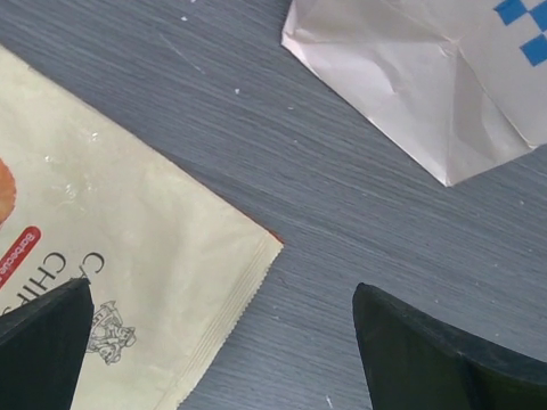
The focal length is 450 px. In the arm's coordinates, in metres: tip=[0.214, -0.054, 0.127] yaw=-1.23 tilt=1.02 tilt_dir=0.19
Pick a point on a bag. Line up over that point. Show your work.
Bag: pixel (467, 62)
Where the gripper would land: (176, 291)
Offset right in the image ~ 0.142 m
Offset up in the image ~ 0.122 m
Image right, in the arm's axes = (cos(yaw), sin(yaw)) = (cos(-1.23), sin(-1.23)) = (0.334, -0.942)
Image up, in the arm's axes = (-sin(yaw), cos(yaw)) = (0.942, 0.334)
Move = offset right * image right + offset up * image up = 0.142 * (0.334, -0.942) + 0.122 * (0.942, 0.334) = (0.162, -0.093) m
New position = tip + move = (0.214, -0.054) + (0.162, -0.093) = (0.376, -0.147) m
Distance to move = sqrt(0.162**2 + (-0.093)**2) = 0.187 m
Already lined up (within 0.02 m)? 0.187 >= 0.02, so no
